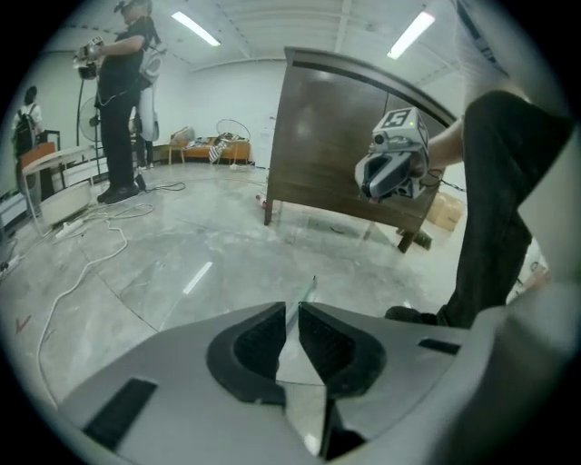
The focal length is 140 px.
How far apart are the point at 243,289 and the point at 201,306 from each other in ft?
0.359

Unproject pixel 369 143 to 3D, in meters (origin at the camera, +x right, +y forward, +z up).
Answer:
(0.279, 0.430, 0.341)

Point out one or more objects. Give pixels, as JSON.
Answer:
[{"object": "person", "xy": [123, 99]}]

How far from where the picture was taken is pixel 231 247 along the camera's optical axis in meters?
0.445

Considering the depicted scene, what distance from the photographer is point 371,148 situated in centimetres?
22.4

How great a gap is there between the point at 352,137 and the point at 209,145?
11.427 ft

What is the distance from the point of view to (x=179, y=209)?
0.605 meters

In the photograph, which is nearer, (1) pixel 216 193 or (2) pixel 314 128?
(2) pixel 314 128

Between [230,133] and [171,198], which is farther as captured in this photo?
[230,133]

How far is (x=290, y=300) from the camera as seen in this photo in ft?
1.047

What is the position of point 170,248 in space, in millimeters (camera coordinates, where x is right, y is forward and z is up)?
(-430, 363, -56)

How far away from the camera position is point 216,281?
1.040ft

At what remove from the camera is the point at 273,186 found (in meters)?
0.545

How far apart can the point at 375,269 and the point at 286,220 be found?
48.3 cm

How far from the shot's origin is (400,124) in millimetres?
161

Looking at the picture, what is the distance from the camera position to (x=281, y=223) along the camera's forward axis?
0.676m

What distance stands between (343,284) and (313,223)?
415mm

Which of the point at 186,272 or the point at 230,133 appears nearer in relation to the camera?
the point at 186,272
